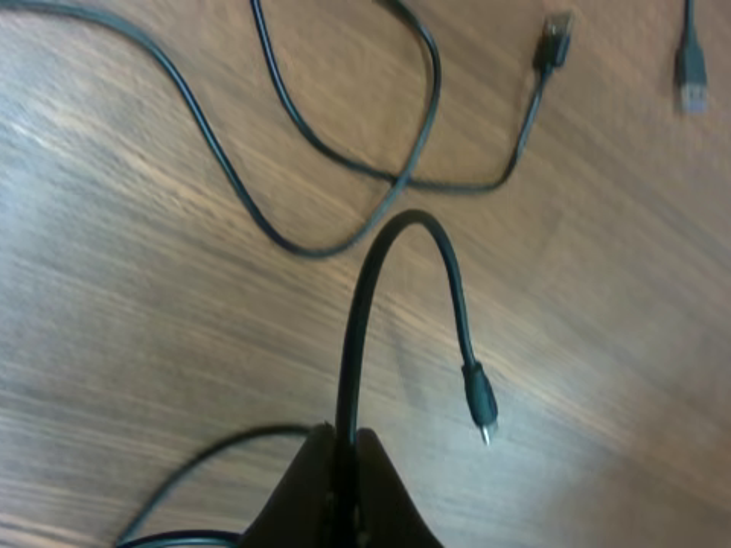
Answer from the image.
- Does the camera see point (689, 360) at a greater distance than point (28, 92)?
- Yep.
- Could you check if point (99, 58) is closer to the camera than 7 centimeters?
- Nope.
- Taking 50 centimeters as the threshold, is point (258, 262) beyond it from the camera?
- Nope.
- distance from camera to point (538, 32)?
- 25.7 centimeters.
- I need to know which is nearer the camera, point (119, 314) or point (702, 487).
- Point (119, 314).
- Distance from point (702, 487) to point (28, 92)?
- 46.4 centimeters.
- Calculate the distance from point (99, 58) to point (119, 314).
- 9.0 centimeters.
